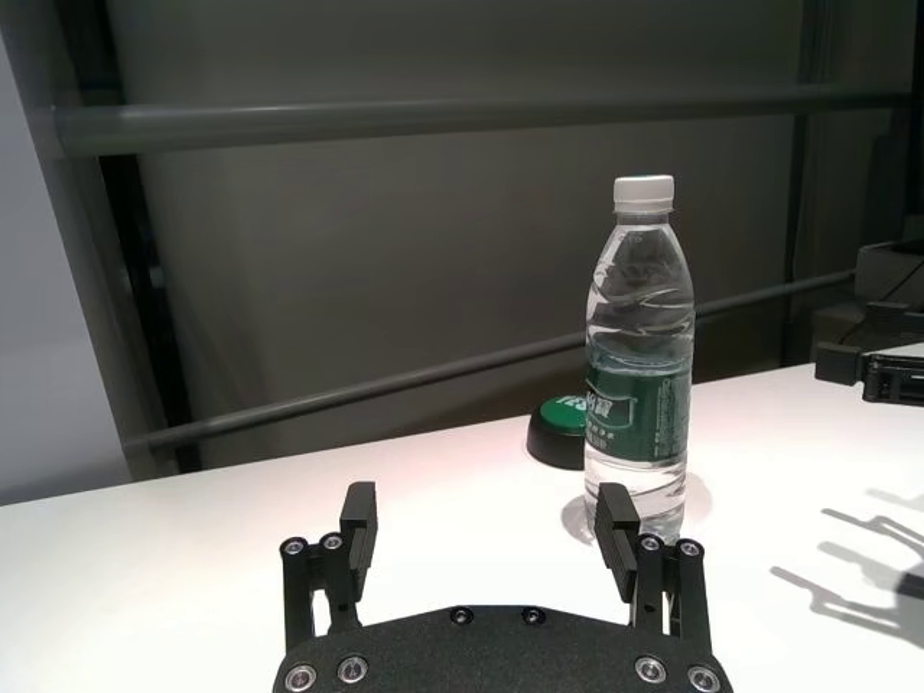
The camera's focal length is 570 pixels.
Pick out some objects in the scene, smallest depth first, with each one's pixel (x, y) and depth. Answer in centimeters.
- clear plastic water bottle: [640, 315]; 30.6 cm
- green and black button: [556, 428]; 45.8 cm

